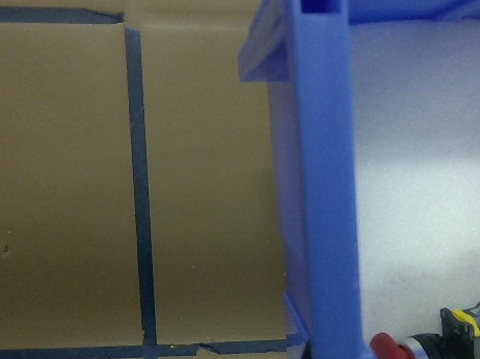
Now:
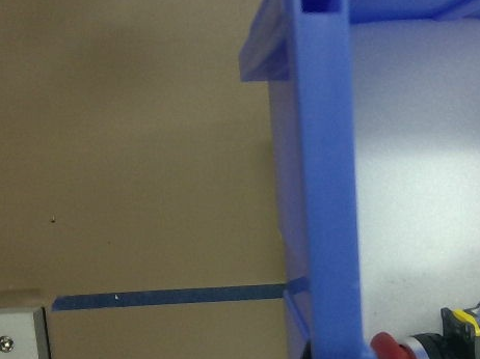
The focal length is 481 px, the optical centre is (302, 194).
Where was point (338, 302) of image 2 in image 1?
moved
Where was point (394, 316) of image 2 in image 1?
moved
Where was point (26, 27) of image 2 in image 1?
out of view
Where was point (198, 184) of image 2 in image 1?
out of view
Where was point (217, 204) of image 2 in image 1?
out of view
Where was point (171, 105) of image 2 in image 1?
out of view
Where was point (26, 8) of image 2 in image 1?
out of view
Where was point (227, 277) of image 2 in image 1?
out of view
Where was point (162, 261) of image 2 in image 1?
out of view
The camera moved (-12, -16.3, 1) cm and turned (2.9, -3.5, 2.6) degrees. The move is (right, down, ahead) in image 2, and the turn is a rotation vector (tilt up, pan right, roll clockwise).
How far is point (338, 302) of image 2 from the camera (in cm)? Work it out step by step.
In image 1: it moved, so can't triangulate
Estimated depth ≈ 9.5 cm
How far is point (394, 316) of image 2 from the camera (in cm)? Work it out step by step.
In image 1: it moved, so can't triangulate
Estimated depth ≈ 22.7 cm
